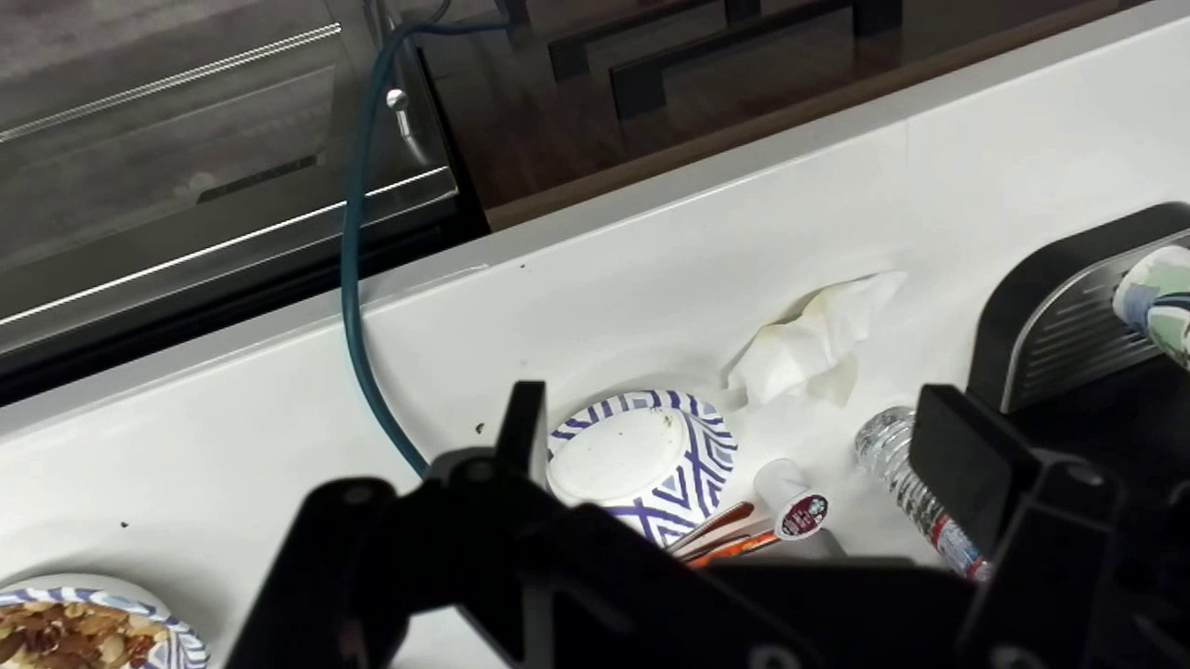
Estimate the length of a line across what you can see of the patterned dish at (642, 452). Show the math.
Real size ~ 12.3 cm
Opposite edges: (567, 420), (720, 491)
Apparent size = sqrt((720 - 567)**2 + (491 - 420)**2) = 169 px
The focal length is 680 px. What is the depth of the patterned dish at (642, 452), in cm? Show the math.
Depth = focal length * real size / apparent size = 680 * 12.3 / 169 = 49.5 cm
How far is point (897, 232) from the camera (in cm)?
44.8
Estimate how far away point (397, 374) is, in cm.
39.7
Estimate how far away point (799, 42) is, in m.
0.509
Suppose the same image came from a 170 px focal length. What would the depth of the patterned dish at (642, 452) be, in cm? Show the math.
Depth = focal length * real size / apparent size = 170 * 12.3 / 169 = 12.4 cm
